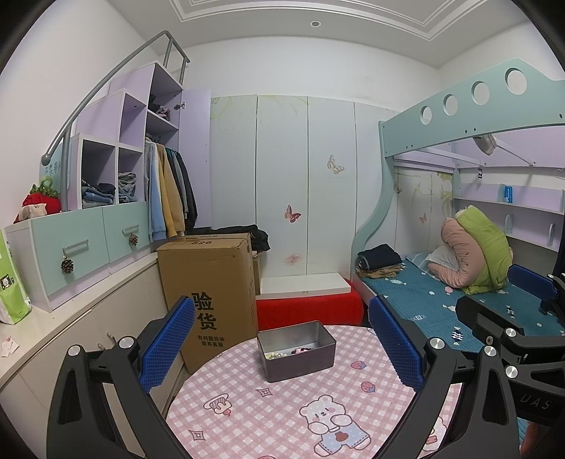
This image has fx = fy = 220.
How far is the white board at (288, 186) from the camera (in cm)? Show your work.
Actual span ~ 39.2 cm
Opposite edges: (256, 186), (307, 186)
Span in pixels = 307 - 256 = 51 px
Depth = focal length * actual span / span in pixels = 220 * 39.2 / 51 = 169.1 cm
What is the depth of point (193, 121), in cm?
141.6
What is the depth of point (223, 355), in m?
0.439
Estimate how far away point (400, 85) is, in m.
1.523
